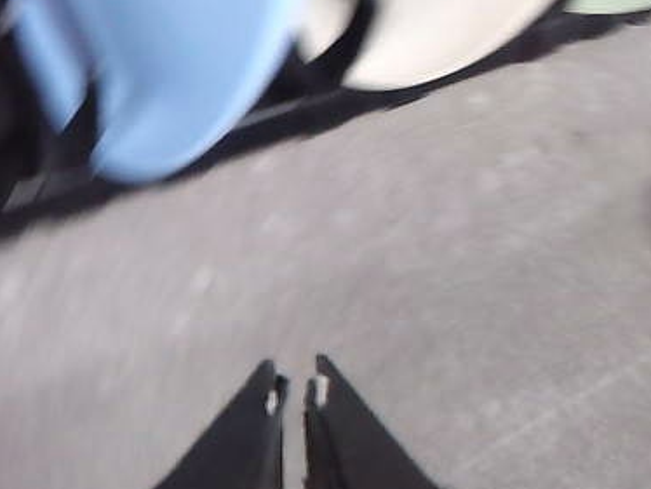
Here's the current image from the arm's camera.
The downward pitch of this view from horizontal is 57 degrees.
